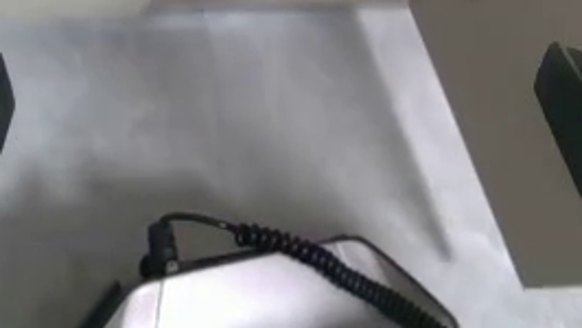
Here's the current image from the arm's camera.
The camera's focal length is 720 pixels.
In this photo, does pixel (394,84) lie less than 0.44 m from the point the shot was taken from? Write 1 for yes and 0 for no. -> 0
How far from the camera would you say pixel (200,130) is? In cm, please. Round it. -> ~88 cm.
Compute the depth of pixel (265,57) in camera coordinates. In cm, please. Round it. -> ~94 cm.
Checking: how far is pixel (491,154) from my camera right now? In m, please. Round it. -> ~0.89 m.
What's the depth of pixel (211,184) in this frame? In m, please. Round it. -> ~0.88 m.
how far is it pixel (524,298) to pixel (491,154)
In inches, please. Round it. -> ~12 in.
